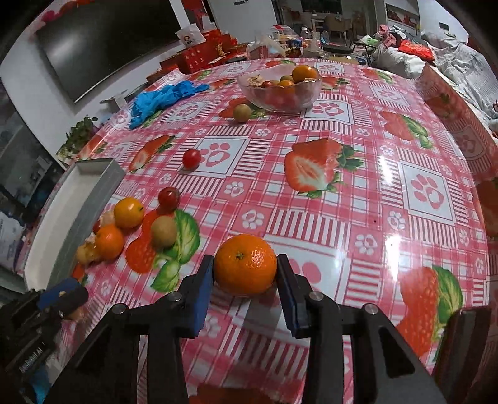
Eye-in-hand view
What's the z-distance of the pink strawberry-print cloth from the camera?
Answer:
Approximately 142 mm.
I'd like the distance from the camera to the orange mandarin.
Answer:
The orange mandarin sits about 98 mm away.
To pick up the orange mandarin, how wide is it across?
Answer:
Somewhere near 36 mm.
